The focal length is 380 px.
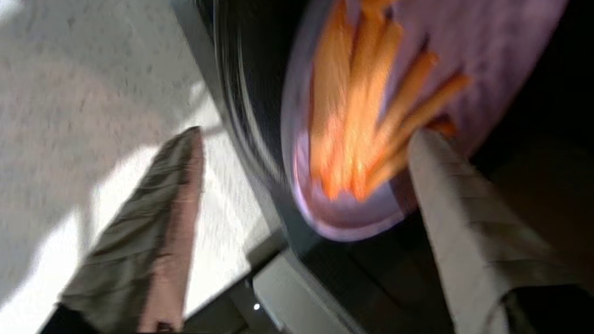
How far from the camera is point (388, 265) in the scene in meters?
0.25

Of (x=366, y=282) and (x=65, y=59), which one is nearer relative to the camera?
(x=65, y=59)

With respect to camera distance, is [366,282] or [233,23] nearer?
[233,23]

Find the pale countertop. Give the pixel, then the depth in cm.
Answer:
(12, 155), 17.6 cm

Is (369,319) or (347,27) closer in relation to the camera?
(347,27)

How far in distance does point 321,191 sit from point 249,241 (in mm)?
177

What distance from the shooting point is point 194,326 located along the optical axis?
342mm

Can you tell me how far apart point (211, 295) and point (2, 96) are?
24.4 cm

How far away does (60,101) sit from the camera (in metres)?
0.18

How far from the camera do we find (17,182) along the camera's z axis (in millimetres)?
184

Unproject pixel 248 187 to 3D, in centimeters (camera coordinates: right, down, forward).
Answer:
(-3.7, 1.6, 29.4)

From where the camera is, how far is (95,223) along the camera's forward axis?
22.8 cm

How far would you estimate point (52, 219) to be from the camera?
0.682 ft

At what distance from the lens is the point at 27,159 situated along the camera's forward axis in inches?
7.14

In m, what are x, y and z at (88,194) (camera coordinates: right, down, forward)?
(-0.121, 0.016, 0.214)

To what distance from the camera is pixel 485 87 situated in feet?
0.72

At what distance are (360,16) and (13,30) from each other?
0.459ft
